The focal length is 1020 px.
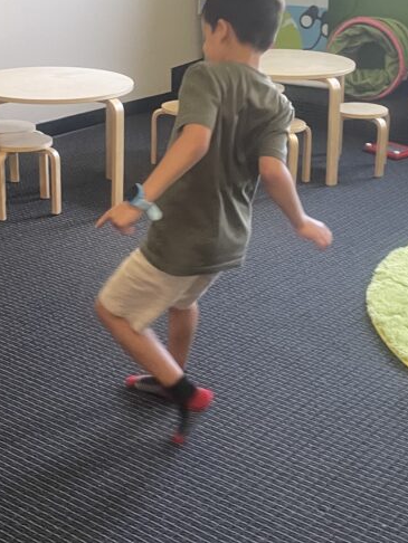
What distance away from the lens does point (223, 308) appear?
3.21m

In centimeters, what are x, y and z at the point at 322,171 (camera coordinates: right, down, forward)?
(54, -46, 463)

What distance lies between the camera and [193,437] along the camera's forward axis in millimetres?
2507

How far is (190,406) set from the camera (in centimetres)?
247

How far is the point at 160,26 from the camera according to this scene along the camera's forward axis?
18.3 ft

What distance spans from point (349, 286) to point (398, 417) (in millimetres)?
835

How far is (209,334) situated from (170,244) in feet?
2.75

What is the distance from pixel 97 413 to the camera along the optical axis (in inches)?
102

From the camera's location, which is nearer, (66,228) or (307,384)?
(307,384)

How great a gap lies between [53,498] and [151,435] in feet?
1.07

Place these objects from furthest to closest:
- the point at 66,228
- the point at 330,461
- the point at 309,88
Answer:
the point at 309,88, the point at 66,228, the point at 330,461

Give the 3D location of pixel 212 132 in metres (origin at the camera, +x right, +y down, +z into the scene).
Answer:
(0.02, -0.29, 2.12)

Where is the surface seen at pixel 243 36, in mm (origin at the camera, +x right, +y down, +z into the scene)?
(83, -496, 2117)

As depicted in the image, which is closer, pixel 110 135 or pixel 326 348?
pixel 326 348

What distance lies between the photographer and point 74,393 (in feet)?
8.82

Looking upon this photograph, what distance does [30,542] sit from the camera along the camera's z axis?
2134mm

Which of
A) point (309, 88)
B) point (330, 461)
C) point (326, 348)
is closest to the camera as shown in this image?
point (330, 461)

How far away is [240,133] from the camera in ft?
7.17

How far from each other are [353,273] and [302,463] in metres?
1.20

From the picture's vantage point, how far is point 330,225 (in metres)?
3.99

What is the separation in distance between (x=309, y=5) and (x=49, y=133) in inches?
61.0

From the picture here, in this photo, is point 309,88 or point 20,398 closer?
point 20,398

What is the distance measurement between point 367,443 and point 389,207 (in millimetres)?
1847
